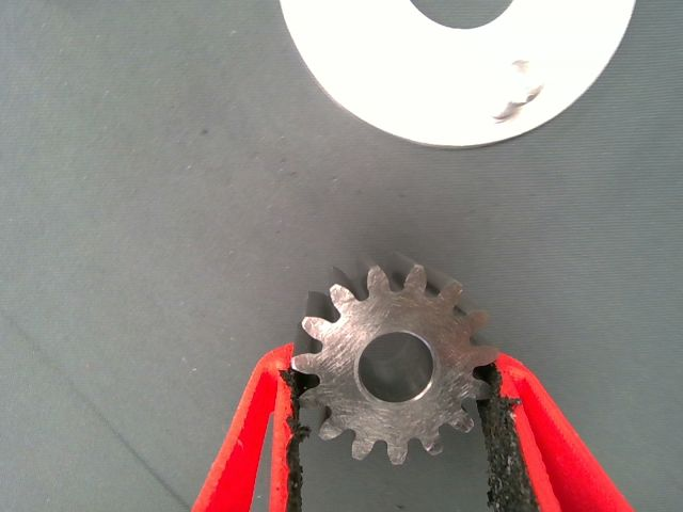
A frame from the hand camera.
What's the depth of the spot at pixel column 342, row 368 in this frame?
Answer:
Roughly 8.3 centimeters from the viewpoint.
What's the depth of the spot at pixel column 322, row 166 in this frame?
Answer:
Roughly 16.5 centimeters from the viewpoint.
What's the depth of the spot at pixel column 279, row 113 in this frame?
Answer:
Roughly 16.2 centimeters from the viewpoint.
